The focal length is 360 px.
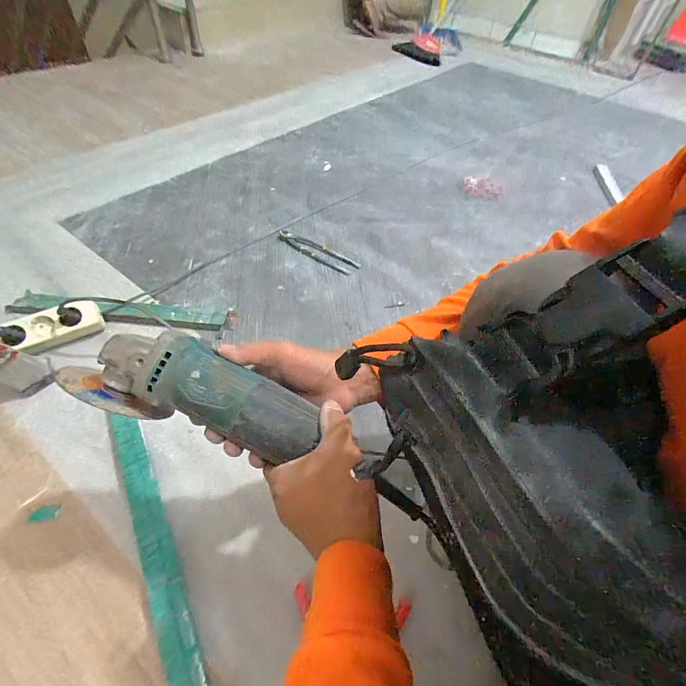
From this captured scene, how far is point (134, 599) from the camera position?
46.1cm

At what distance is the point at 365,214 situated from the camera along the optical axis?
103.7cm

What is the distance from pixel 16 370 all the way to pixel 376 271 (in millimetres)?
720

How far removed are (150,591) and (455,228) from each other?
3.515 ft

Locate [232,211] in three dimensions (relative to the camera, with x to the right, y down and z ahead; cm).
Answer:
(-30.8, -36.6, 100.4)

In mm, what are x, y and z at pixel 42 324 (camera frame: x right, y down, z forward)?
(-547, -34, 657)

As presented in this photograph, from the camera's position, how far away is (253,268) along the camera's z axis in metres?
0.873

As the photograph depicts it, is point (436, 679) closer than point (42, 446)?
Yes

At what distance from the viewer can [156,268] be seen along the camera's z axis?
0.855 meters

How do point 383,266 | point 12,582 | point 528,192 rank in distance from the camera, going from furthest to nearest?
point 528,192 → point 383,266 → point 12,582

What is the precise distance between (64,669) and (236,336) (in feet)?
1.682

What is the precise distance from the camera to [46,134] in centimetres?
114.8

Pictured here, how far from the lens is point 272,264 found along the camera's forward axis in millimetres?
887

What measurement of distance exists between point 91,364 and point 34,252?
374 millimetres

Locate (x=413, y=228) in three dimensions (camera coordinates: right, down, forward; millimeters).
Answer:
(199, -324, 1018)

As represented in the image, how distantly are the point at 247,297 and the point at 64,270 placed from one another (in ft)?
1.409

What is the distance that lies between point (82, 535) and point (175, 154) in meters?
1.354

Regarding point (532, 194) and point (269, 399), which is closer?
point (269, 399)

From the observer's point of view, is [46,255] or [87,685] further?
[46,255]

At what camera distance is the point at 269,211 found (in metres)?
1.037

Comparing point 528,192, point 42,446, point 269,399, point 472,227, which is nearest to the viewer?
point 269,399

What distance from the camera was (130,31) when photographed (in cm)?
193.3

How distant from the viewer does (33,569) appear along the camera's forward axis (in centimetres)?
46.6
